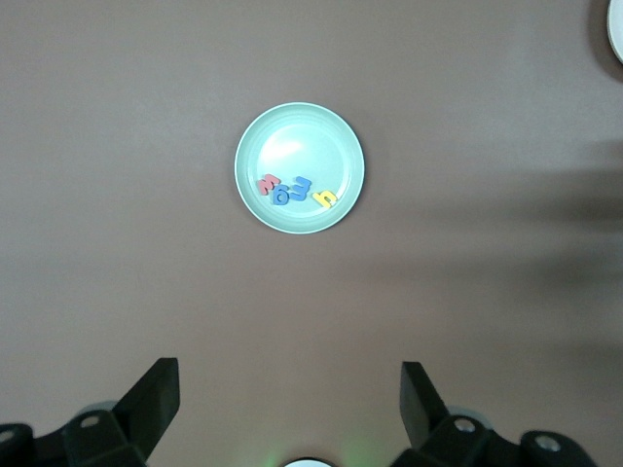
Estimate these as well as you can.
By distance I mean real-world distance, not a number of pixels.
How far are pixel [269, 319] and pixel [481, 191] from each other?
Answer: 41.2 cm
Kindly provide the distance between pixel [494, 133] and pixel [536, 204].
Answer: 13.5 cm
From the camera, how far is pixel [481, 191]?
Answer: 60.2 cm
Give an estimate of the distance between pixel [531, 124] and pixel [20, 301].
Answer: 90.9 cm
